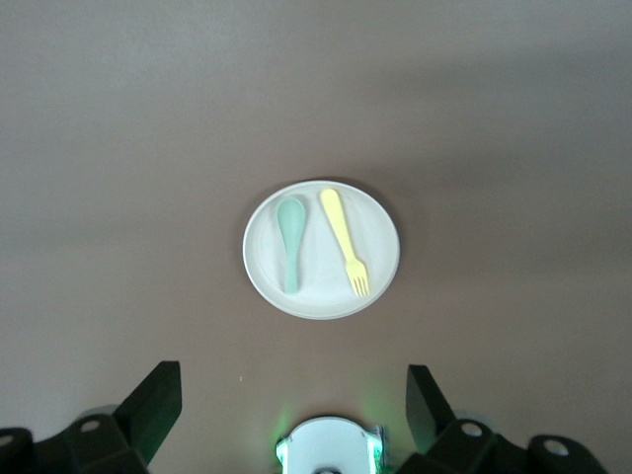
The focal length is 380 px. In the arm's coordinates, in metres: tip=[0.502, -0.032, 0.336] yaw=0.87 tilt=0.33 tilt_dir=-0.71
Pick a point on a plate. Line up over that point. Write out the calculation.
Plate: pixel (326, 296)
Going straight down, the gripper lands at: (309, 182)
Gap right in the image ≈ 0.018 m
Gap up in the image ≈ -0.168 m
Image right, in the arm's axes = (cos(yaw), sin(yaw)) = (cos(0.87), sin(0.87)) = (0.645, 0.764)
Image up, in the arm's axes = (-sin(yaw), cos(yaw)) = (-0.764, 0.645)
Move = gap right × image right + gap up × image up = 0.018 × (0.645, 0.764) + (-0.168) × (-0.764, 0.645) = (0.140, -0.095) m
New position = tip + move = (0.502, -0.032) + (0.140, -0.095) = (0.642, -0.127) m
Length of the move = √(0.140² + (-0.095)²) = 0.169 m
Already lined up (within 0.02 m)? 0.169 ≥ 0.02, so no
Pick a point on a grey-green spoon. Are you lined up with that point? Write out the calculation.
Grey-green spoon: pixel (290, 211)
Going straight down, the gripper lands at: (309, 182)
Gap right in the image ≈ -0.025 m
Gap up in the image ≈ -0.037 m
Image right, in the arm's axes = (cos(yaw), sin(yaw)) = (cos(0.87), sin(0.87)) = (0.645, 0.764)
Image up, in the arm's axes = (-sin(yaw), cos(yaw)) = (-0.764, 0.645)
Move = gap right × image right + gap up × image up = -0.025 × (0.645, 0.764) + (-0.037) × (-0.764, 0.645) = (0.012, -0.043) m
New position = tip + move = (0.502, -0.032) + (0.012, -0.043) = (0.514, -0.075) m
Length of the move = √(0.012² + (-0.043)²) = 0.045 m
Lined up (within 0.02 m)? 0.045 ≥ 0.02, so no
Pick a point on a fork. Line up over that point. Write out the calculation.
Fork: pixel (356, 271)
Going straight down, the gripper lands at: (309, 182)
Gap right in the image ≈ 0.060 m
Gap up in the image ≈ -0.125 m
Image right, in the arm's axes = (cos(yaw), sin(yaw)) = (cos(0.87), sin(0.87)) = (0.645, 0.764)
Image up, in the arm's axes = (-sin(yaw), cos(yaw)) = (-0.764, 0.645)
Move = gap right × image right + gap up × image up = 0.060 × (0.645, 0.764) + (-0.125) × (-0.764, 0.645) = (0.134, -0.035) m
New position = tip + move = (0.502, -0.032) + (0.134, -0.035) = (0.636, -0.067) m
Length of the move = √(0.134² + (-0.035)²) = 0.138 m
Already lined up (within 0.02 m)? 0.138 ≥ 0.02, so no
